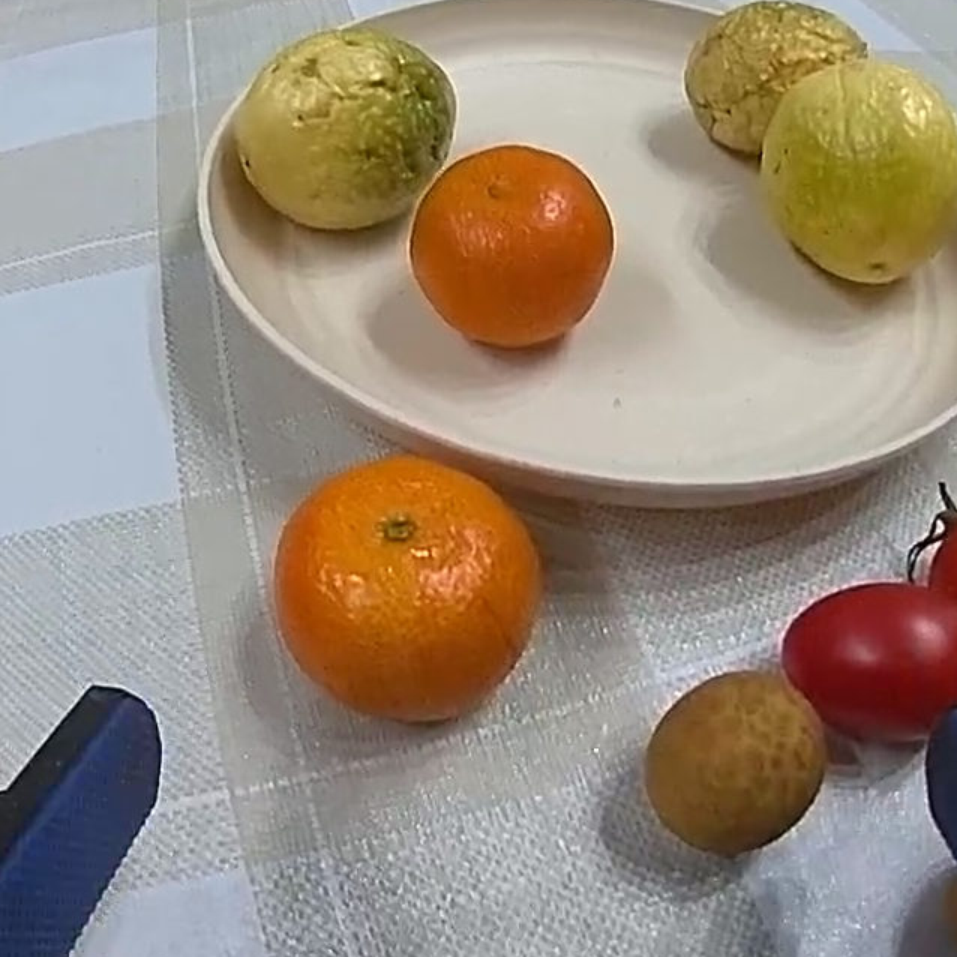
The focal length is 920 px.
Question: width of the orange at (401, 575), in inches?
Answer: ~1.5 in

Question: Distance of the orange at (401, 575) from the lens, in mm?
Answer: ~125 mm

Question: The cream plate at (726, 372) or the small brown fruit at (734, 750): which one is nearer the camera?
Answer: the small brown fruit

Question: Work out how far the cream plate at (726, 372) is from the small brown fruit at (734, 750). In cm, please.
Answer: ~9.8 cm

